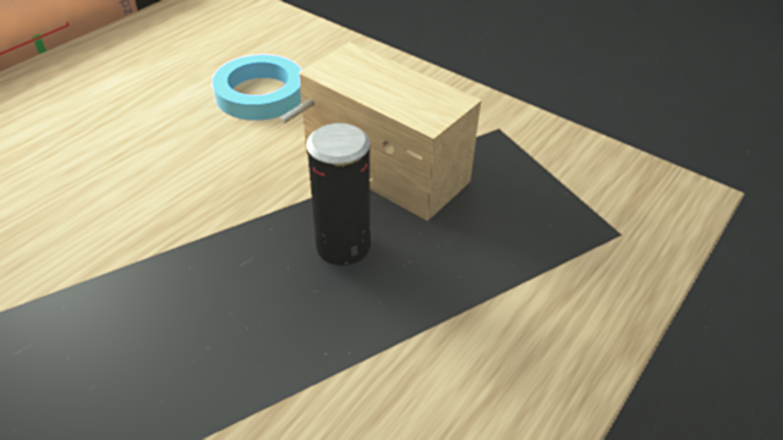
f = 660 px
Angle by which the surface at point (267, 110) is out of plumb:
0 deg
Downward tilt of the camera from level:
45 deg
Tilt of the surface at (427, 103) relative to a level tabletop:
0 deg
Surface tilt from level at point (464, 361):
0 deg
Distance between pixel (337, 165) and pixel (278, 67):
353 millimeters
